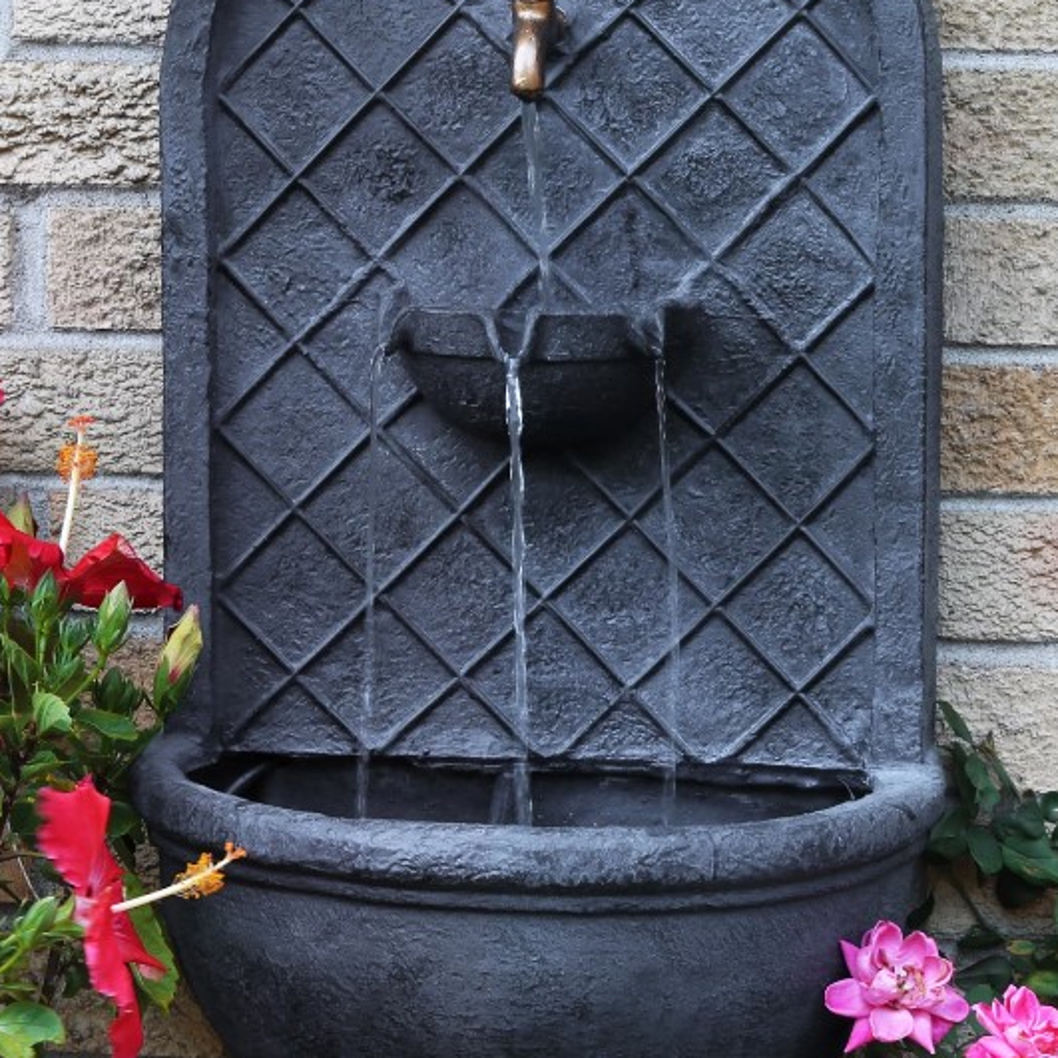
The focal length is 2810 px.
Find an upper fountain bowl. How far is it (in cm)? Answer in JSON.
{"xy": [548, 371], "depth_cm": 133.4}
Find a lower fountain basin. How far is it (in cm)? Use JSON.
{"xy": [530, 961], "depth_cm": 120.5}
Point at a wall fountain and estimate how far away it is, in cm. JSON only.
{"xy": [544, 449], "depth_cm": 139.9}
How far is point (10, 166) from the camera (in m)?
1.46
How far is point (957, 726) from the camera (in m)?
1.40
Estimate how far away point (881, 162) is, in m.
1.35
